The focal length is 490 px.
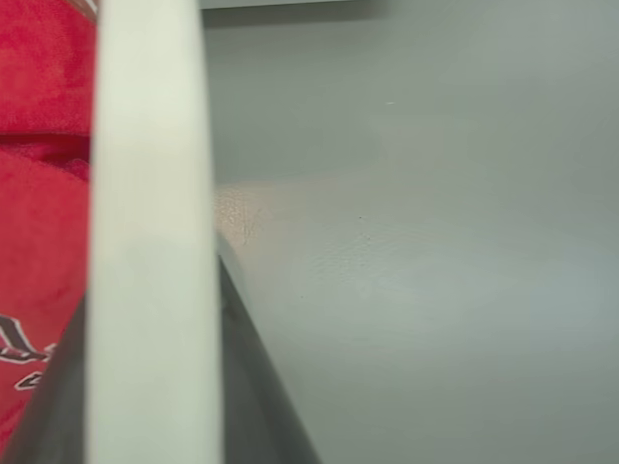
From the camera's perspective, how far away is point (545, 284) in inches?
13.55

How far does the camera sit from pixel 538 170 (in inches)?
13.97

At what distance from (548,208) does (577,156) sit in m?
0.038

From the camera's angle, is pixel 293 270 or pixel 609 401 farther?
pixel 609 401

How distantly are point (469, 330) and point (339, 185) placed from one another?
0.136m

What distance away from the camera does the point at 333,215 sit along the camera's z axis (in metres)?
0.261

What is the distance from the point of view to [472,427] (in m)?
0.324

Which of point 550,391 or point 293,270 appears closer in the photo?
point 293,270

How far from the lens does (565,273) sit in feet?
1.135

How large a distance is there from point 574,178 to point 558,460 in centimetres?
17.0

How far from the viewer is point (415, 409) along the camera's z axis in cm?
32.4

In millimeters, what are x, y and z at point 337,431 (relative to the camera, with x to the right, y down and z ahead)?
(16, 124, 319)

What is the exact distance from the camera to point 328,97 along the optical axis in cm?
26.4

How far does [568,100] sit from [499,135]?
4.8 cm

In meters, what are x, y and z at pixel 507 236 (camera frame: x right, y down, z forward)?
(0.120, 0.003, 0.349)

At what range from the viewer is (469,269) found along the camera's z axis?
341 millimetres

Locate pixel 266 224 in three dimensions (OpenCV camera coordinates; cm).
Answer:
(-2.2, -0.4, 24.8)

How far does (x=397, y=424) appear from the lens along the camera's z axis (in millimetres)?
322

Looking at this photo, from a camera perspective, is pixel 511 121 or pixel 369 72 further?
pixel 511 121

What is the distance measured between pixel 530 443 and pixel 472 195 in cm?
15.1
